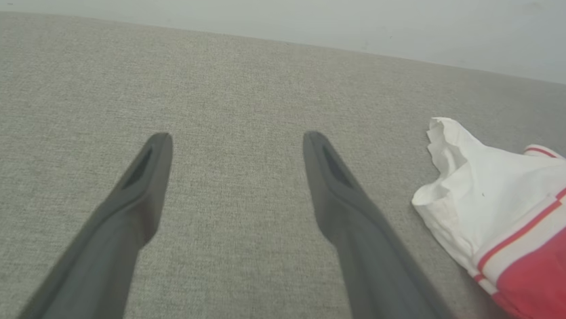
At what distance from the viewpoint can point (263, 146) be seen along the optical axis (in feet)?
0.841

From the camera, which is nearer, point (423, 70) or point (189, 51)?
point (189, 51)

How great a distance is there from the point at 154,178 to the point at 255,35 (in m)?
0.547

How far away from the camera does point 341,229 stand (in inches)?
3.19

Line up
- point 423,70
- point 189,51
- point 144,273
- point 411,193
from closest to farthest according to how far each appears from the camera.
point 144,273 < point 411,193 < point 189,51 < point 423,70

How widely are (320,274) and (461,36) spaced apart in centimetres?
60.5

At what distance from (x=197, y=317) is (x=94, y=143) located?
0.138m

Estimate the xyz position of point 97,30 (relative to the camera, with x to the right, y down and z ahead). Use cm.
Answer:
(-21.6, -14.8, 35.2)

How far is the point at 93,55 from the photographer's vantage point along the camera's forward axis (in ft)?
0.998

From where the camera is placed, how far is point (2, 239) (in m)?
0.170

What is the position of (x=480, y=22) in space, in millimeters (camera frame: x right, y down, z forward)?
(360, -249, 611)

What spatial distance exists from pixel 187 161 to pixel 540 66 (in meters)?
0.771

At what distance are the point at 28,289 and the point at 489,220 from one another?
10.48 inches

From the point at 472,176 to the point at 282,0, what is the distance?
0.426m

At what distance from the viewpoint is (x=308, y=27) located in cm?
58.1

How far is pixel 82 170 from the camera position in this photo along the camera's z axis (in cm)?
20.7

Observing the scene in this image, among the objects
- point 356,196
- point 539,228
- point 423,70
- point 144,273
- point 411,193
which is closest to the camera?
point 356,196

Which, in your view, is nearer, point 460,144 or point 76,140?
point 76,140

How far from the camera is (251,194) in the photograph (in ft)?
0.732

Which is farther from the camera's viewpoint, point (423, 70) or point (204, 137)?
point (423, 70)

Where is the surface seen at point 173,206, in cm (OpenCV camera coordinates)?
(-6.8, 2.9, 20.5)

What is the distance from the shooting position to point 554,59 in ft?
2.244

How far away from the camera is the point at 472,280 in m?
0.219
